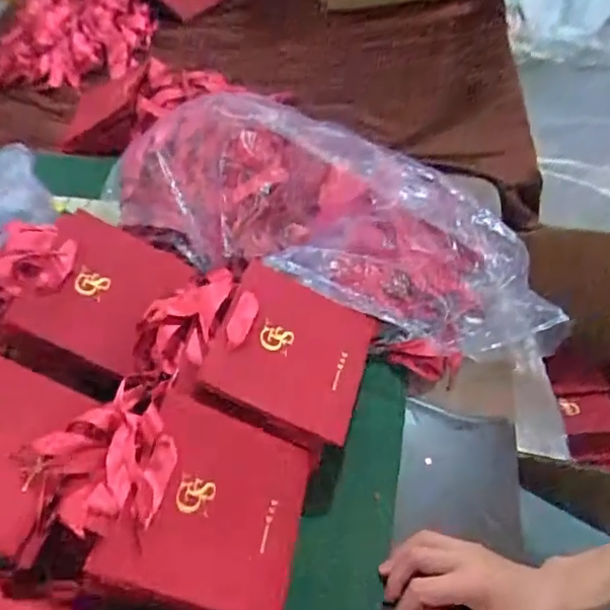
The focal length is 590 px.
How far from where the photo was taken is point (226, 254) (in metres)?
0.626

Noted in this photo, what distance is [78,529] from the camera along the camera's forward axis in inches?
17.60

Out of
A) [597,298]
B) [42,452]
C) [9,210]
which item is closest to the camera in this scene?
[42,452]

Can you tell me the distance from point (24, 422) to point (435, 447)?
381mm

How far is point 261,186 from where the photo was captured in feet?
2.015

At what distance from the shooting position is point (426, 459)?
0.571m

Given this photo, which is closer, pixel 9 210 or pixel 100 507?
pixel 100 507

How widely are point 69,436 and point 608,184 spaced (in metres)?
1.353

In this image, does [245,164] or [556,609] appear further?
[245,164]

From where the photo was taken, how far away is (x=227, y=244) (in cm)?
61.7

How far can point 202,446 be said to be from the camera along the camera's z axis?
477 mm

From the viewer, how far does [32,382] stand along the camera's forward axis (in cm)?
52.6

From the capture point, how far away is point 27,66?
3.094 ft

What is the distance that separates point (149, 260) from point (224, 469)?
0.236 metres

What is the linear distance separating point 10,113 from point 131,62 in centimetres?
21.4

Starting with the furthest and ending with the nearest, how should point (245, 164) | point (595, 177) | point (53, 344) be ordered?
1. point (595, 177)
2. point (245, 164)
3. point (53, 344)

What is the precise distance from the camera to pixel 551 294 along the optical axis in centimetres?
88.6

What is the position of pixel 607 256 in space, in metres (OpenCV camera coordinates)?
(0.446, -0.071, 0.873)

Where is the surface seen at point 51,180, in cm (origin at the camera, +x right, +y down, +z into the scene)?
(-38.0, -18.6, 88.7)

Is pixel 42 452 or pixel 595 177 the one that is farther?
pixel 595 177

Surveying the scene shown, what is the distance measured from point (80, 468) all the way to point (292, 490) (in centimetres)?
17.4

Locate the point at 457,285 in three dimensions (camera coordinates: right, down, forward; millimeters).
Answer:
(157, -20, 608)

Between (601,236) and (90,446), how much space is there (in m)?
0.745
